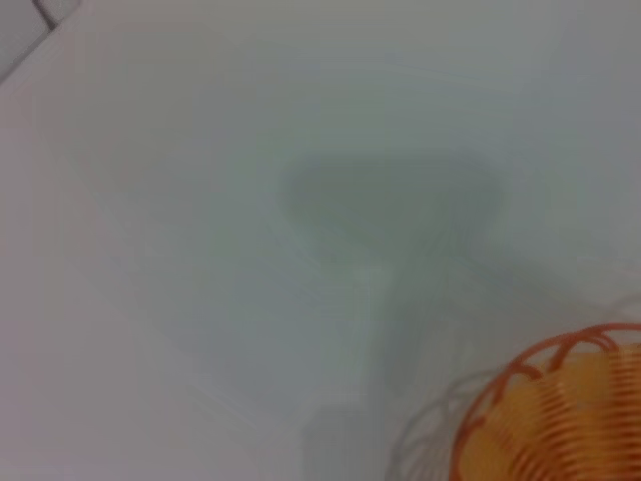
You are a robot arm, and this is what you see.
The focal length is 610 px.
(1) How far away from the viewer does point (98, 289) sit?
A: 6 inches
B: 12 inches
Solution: B
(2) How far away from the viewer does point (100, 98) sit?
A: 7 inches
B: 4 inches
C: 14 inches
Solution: C
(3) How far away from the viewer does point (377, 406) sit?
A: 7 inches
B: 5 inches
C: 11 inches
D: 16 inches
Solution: C
